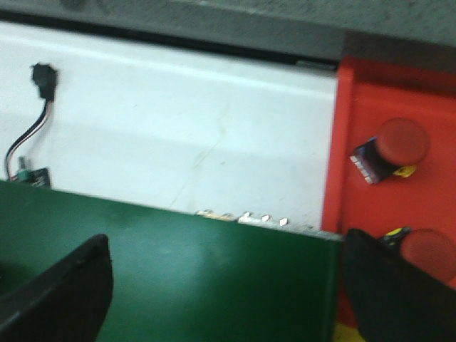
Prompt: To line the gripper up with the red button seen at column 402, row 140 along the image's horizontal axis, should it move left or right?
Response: Right.

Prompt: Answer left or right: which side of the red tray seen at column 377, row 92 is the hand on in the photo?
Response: Left.

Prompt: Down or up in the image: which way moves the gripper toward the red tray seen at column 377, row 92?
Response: Up.

